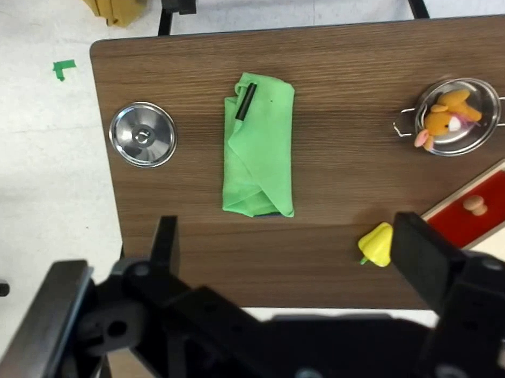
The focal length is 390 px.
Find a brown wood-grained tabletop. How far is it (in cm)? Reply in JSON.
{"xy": [328, 259], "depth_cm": 67.9}
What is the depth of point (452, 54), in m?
0.52
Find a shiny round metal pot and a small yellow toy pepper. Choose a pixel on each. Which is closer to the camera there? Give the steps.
Shiny round metal pot: pixel (489, 108), depth ≈ 53.1 cm
Small yellow toy pepper: pixel (376, 244), depth ≈ 63.1 cm
Depths: 53.1 < 63.1
Answer: shiny round metal pot
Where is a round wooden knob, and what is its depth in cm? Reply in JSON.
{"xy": [474, 205], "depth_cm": 57.3}
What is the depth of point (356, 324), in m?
0.09
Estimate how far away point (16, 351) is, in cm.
8.3
